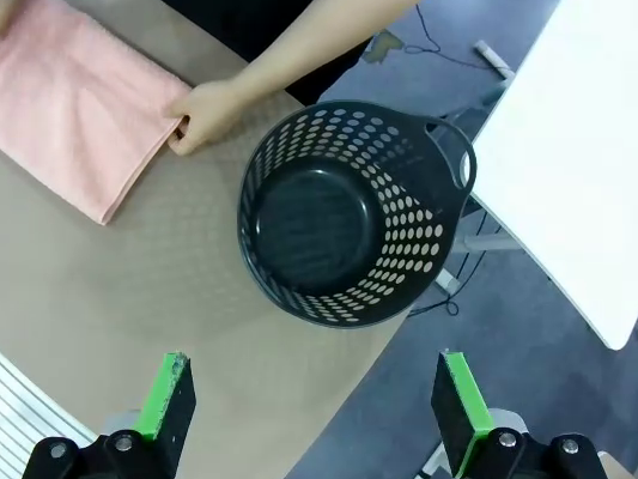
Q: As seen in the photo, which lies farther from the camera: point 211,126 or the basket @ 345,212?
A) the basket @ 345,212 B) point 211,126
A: A) the basket @ 345,212
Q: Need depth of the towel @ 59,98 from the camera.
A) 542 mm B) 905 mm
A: A) 542 mm
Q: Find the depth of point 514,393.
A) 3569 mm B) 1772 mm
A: B) 1772 mm
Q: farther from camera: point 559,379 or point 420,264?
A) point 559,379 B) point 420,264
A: A) point 559,379
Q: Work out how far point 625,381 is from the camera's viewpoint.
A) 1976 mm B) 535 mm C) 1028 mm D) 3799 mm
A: A) 1976 mm
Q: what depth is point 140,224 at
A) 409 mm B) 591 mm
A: B) 591 mm
